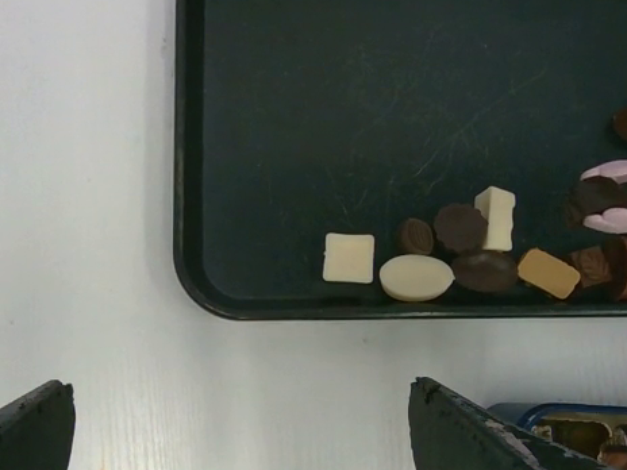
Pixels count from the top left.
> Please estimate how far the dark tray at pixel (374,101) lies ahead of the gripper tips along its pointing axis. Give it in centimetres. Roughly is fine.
Approx. 25 centimetres.
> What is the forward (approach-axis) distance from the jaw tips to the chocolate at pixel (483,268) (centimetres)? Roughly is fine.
Approx. 14 centimetres.
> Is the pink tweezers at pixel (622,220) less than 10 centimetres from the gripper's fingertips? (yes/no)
No.
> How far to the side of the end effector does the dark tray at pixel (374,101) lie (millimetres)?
82 millimetres right.
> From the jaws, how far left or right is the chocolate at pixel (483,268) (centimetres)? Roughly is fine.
13 centimetres right.
